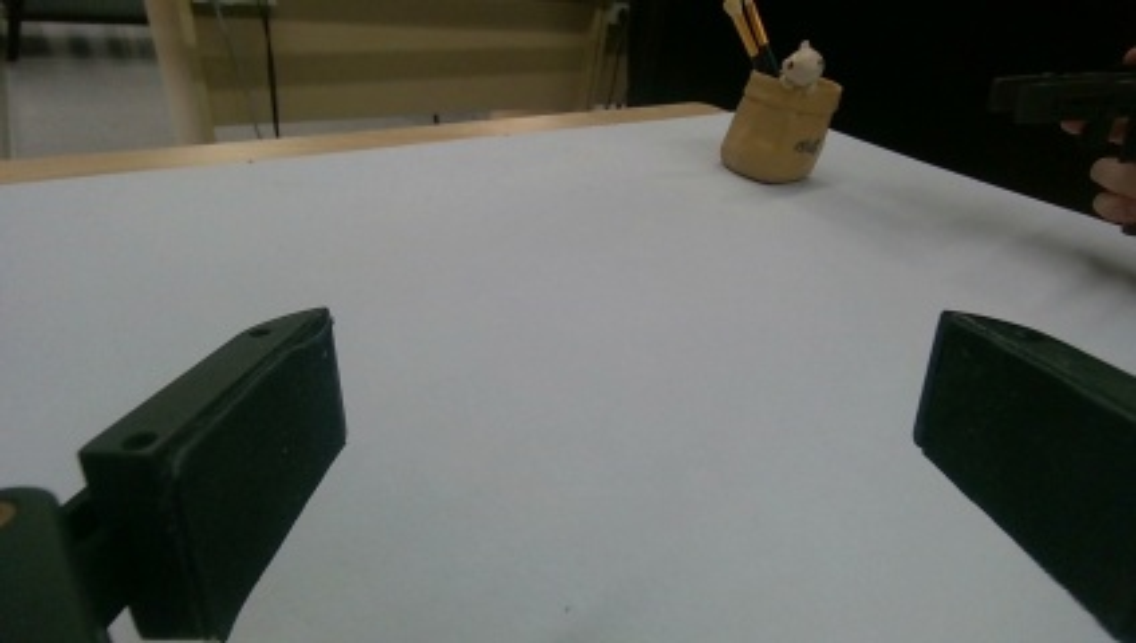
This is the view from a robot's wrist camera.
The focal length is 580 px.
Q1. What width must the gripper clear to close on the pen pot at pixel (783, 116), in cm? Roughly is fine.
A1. 7

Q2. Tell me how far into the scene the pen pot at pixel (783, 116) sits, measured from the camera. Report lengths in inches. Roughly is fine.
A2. 18

